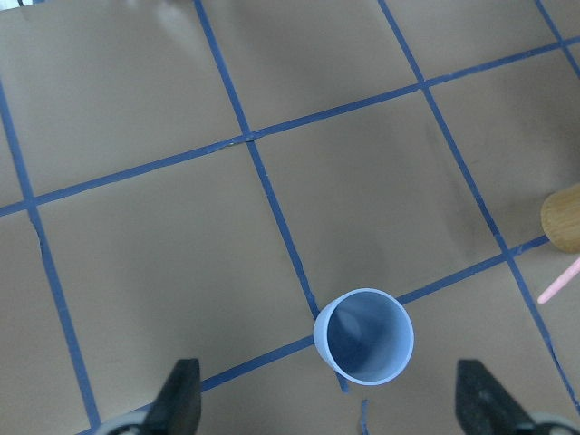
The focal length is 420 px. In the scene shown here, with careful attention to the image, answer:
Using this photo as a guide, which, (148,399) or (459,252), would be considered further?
(459,252)

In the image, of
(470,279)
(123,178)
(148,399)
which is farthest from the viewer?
(470,279)

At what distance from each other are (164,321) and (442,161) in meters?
0.37

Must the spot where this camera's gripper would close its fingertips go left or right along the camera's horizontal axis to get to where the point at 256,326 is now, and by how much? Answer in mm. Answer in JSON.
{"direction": "left", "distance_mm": 50}

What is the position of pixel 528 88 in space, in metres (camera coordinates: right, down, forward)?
(0.320, -0.177, 0.568)

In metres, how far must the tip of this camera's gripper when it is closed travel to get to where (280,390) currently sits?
0.30

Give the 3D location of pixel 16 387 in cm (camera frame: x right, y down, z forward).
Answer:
(-26.4, 16.1, 40.0)

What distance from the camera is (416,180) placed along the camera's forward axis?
0.51 meters

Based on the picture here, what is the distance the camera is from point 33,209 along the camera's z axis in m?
0.44

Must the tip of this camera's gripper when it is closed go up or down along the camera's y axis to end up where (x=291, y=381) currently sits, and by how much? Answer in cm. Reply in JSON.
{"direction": "down", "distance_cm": 11.2}

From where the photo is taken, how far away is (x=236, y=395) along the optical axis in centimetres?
42.6

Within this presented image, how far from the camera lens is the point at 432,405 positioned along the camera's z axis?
1.482ft

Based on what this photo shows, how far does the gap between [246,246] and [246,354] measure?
4.50 inches

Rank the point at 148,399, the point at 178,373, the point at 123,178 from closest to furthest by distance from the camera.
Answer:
the point at 178,373, the point at 148,399, the point at 123,178

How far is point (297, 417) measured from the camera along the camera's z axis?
1.410 ft

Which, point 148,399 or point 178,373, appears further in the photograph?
point 148,399

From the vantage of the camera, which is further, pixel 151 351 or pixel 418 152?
pixel 418 152

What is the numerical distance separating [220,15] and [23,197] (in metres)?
0.31

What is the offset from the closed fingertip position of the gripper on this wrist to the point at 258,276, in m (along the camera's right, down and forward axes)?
(-0.049, 0.005, 0.296)

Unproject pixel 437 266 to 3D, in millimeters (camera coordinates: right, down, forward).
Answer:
(168, 55, 489)

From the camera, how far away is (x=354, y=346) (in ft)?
1.48

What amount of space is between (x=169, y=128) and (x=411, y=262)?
1.046 feet

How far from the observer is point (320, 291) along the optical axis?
462mm

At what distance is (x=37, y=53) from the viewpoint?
1.571 feet

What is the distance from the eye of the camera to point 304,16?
0.54 meters

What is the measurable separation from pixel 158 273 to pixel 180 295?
0.111ft

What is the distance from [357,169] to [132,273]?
0.911ft
